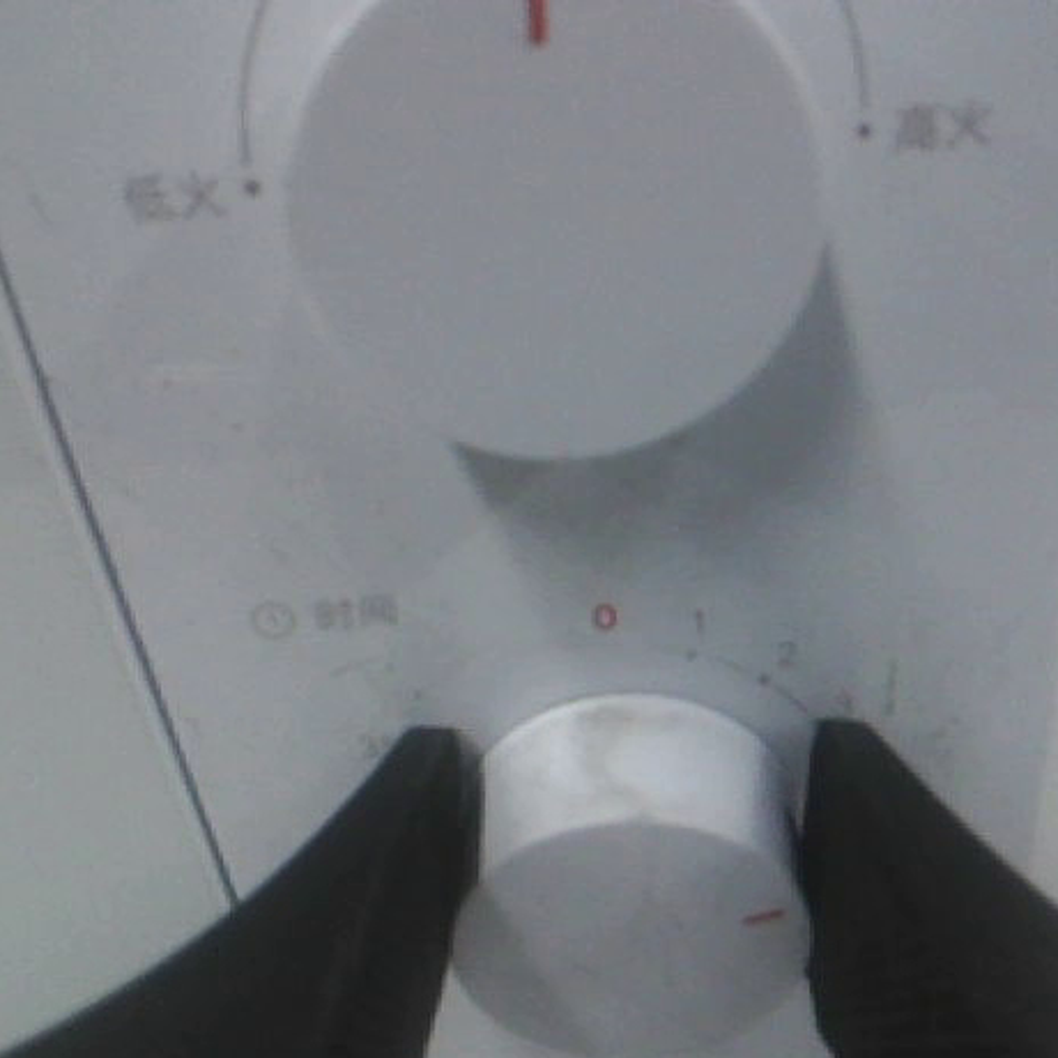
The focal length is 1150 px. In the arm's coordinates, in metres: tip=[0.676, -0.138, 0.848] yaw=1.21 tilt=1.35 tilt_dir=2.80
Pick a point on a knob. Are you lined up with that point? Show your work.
Knob: at (555, 212)
Going straight down, the gripper lands at: (626, 804)
Offset right in the image ≈ -0.001 m
Offset up in the image ≈ -0.006 m (as if seen from straight overhead; perspective puts the point's pixel above the landing spot)
Image right, in the arm's axes = (cos(yaw), sin(yaw)) = (cos(1.21), sin(1.21)) = (0.353, 0.936)
Image up, in the arm's axes = (-sin(yaw), cos(yaw)) = (-0.936, 0.353)
Move = offset right · image right + offset up · image up = -0.001 · (0.353, 0.936) + (-0.006) · (-0.936, 0.353) = (0.005, -0.003) m
Goal = tip + move = (0.676, -0.138) + (0.005, -0.003) = (0.681, -0.141) m
Distance to move = √(0.005² + (-0.003)²) = 0.006 m
Lined up (within 0.02 m)? 0.006 < 0.02, so yes
